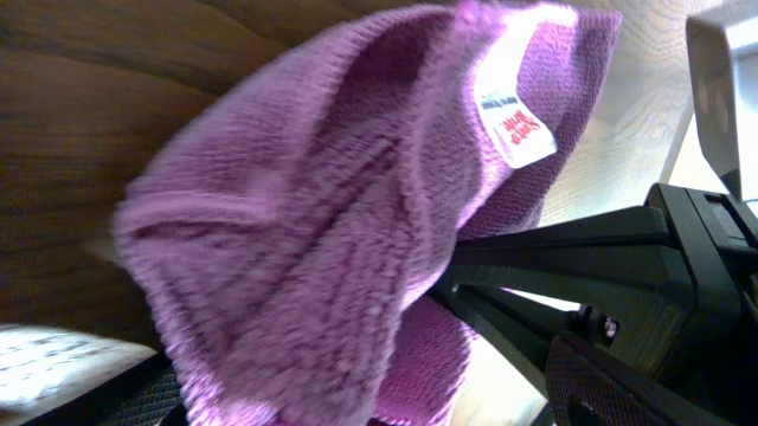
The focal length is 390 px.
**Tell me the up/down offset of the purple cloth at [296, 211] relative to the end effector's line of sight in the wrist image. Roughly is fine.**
up by 4 cm

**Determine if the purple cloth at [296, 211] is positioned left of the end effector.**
yes

